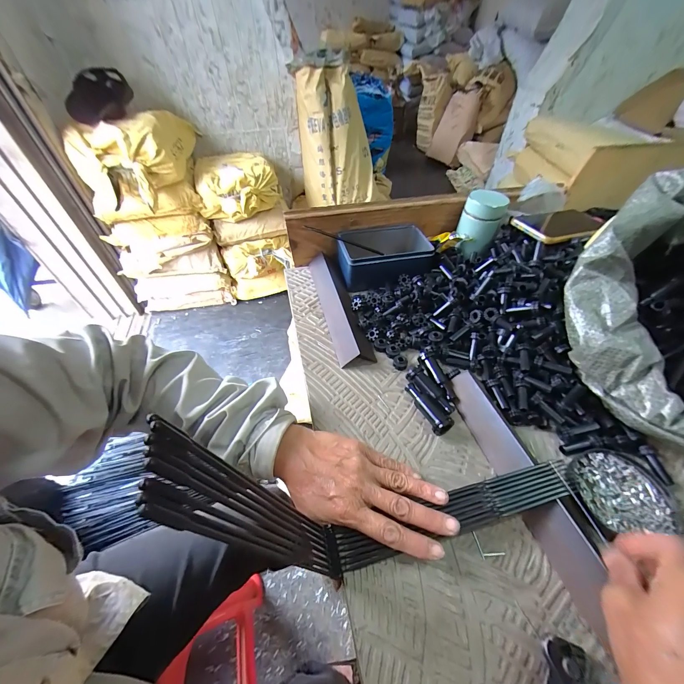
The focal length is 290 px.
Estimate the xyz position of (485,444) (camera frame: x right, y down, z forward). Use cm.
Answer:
(15.5, 11.1, 31.2)

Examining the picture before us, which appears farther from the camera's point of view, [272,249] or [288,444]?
[272,249]

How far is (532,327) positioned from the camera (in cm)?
36.7

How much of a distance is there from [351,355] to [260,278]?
1.502 meters

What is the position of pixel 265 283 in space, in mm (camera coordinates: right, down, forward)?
(-466, -356, 1770)

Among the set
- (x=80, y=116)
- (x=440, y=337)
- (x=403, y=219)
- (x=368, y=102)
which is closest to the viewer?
(x=440, y=337)

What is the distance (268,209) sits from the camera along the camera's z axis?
1595mm

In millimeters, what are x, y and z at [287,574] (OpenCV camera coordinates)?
(-161, 690, 858)

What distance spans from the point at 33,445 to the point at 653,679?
0.402 m

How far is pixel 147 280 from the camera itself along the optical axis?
1562 mm

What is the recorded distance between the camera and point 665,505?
10.57 inches

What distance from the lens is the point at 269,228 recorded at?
1528 millimetres

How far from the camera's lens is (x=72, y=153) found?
1222mm

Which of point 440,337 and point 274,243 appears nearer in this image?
point 440,337

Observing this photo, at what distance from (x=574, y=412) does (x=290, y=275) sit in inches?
17.72

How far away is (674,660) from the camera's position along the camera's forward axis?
0.483 feet

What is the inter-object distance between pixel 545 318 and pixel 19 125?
1770mm

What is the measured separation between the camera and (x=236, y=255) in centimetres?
160.1

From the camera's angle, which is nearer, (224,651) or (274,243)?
(224,651)

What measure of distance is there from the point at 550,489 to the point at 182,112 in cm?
236.8

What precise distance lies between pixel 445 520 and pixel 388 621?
0.275 feet

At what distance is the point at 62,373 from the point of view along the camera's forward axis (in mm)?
233

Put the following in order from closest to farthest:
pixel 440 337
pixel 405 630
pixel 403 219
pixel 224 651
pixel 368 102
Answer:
pixel 405 630 → pixel 440 337 → pixel 403 219 → pixel 224 651 → pixel 368 102
